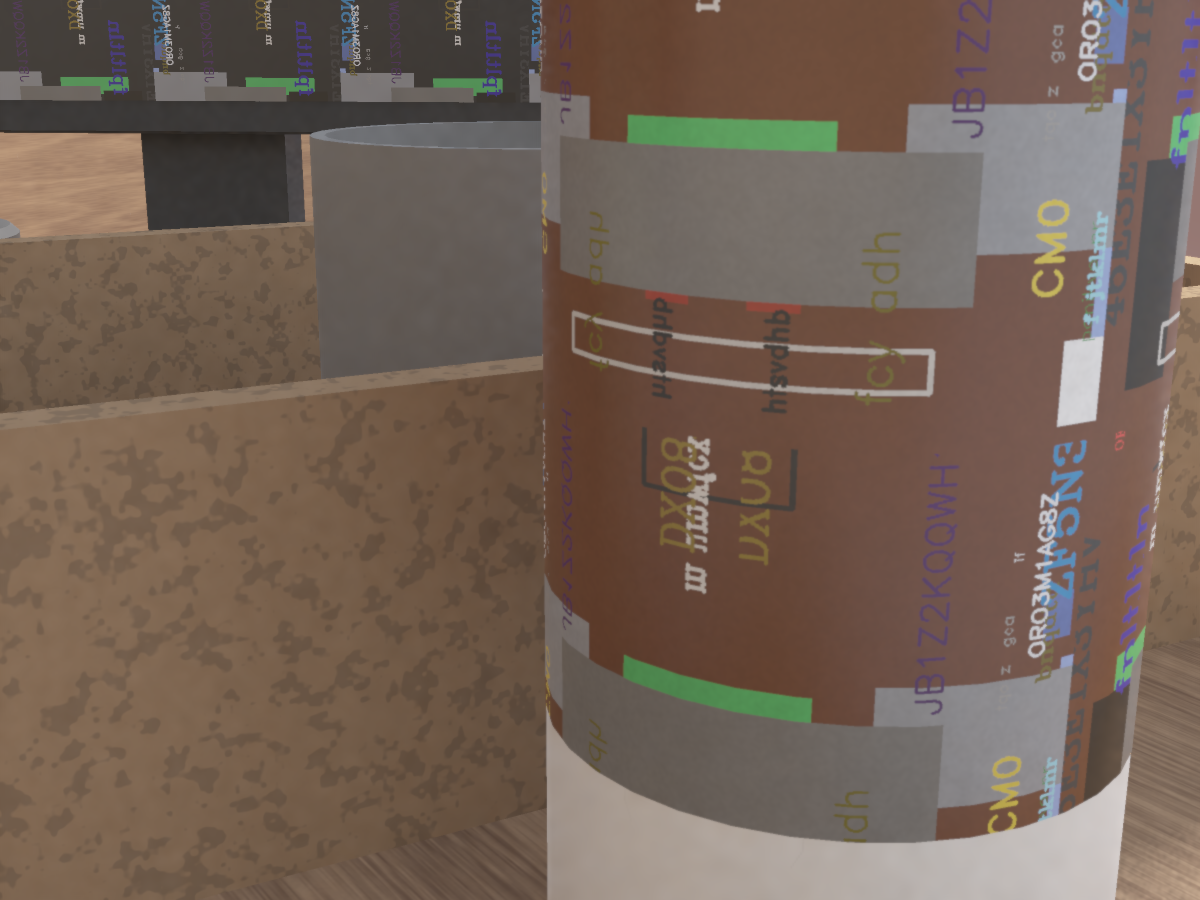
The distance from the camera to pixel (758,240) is 14.7 cm.
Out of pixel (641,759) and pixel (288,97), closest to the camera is pixel (641,759).
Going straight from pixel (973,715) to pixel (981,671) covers 0.5 cm.
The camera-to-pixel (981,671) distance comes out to 15.7 cm.
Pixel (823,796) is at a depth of 16.1 cm.
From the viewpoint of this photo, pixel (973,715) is 15.8 cm away.
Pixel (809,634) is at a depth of 15.6 cm.
